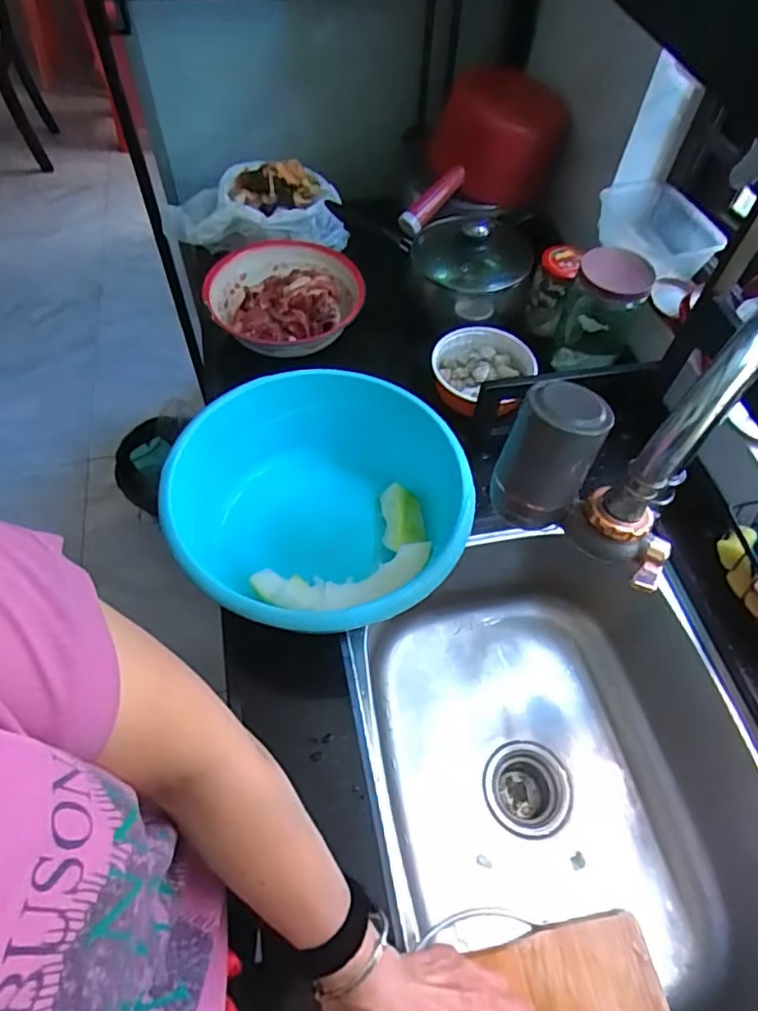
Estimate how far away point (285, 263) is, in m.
0.841
